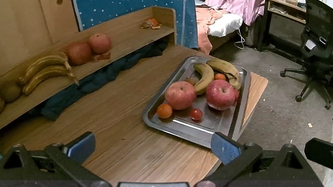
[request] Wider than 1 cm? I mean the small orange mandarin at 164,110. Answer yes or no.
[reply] Yes.
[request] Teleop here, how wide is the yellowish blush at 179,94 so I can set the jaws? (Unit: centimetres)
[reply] 6.6
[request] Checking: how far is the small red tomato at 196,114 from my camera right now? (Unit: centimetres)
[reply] 37.2
